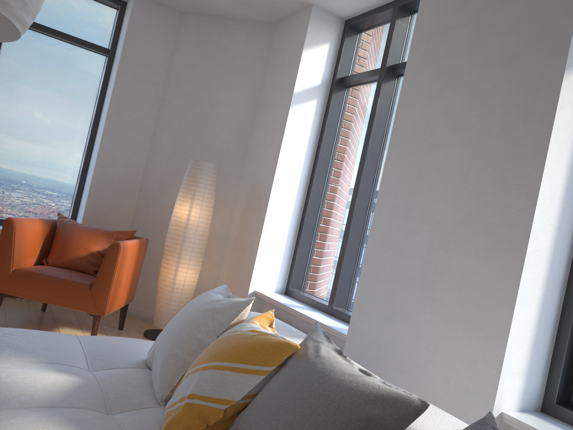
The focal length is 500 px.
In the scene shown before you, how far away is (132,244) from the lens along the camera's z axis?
379cm

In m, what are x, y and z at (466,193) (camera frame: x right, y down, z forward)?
(0.87, -0.10, 2.38)

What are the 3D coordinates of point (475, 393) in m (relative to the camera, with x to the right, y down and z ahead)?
(0.81, 0.77, 2.13)

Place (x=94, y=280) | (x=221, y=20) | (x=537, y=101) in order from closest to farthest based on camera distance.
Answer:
1. (x=537, y=101)
2. (x=94, y=280)
3. (x=221, y=20)

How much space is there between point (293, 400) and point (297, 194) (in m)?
2.93

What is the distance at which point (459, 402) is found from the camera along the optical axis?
86.1 inches

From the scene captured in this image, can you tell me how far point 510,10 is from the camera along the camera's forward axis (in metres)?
2.39

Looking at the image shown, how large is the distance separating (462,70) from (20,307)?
3897 mm

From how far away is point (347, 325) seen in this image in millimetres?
3347

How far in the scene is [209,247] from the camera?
4.63 m

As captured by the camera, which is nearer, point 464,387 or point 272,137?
point 464,387

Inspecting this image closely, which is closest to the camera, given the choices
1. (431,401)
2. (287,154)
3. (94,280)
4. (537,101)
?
(537,101)

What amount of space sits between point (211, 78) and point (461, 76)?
2788 millimetres

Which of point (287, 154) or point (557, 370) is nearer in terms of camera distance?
point (557, 370)

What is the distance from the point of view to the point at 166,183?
478 cm

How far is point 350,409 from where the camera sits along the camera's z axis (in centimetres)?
125

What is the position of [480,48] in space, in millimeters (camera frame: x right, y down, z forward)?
(975, -834, 2494)

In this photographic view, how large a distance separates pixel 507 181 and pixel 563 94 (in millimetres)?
419

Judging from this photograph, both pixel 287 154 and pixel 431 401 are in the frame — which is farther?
pixel 287 154

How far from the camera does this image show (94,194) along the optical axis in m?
4.64

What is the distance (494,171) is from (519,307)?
621 millimetres

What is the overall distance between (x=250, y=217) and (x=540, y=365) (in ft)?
8.51

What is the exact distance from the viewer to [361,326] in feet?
9.25
